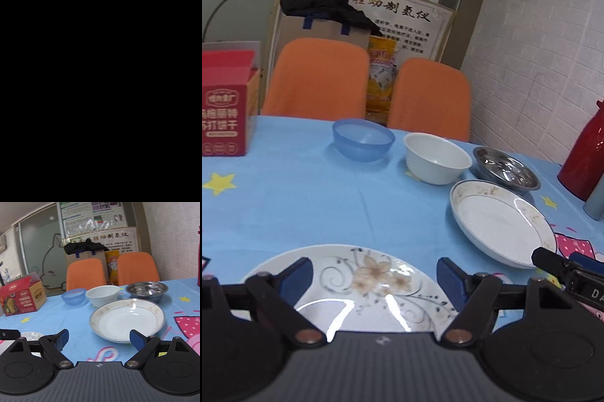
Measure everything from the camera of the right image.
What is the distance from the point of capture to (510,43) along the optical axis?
0.953 m

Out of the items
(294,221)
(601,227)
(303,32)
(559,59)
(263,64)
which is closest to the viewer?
(294,221)

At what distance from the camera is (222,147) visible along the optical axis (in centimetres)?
29.2

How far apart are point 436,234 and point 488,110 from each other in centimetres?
102.7

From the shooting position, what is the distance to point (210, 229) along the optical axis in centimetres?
20.3

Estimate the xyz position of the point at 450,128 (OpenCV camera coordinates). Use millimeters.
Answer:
(202, -305, 1035)

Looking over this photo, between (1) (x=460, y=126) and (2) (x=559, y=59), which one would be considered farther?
(1) (x=460, y=126)

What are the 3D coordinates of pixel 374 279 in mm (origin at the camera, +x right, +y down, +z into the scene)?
(-23, 66, 206)

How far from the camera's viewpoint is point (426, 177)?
0.384m

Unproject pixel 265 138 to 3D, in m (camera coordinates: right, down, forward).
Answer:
(-0.227, -0.104, 0.372)

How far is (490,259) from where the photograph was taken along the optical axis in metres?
0.298

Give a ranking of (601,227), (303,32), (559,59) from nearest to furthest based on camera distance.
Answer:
(601,227) → (559,59) → (303,32)

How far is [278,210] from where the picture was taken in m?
0.259

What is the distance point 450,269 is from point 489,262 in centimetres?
18.7

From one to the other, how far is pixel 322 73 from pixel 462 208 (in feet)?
2.364

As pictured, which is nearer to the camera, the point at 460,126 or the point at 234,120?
the point at 234,120

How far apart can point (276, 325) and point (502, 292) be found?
0.082 meters

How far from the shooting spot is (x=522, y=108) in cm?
93.0

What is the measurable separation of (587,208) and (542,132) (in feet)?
1.411

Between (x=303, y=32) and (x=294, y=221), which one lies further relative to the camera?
(x=303, y=32)

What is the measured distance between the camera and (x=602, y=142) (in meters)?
0.519

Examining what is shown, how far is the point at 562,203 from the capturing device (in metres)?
0.516

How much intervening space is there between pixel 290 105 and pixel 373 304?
81.4 centimetres
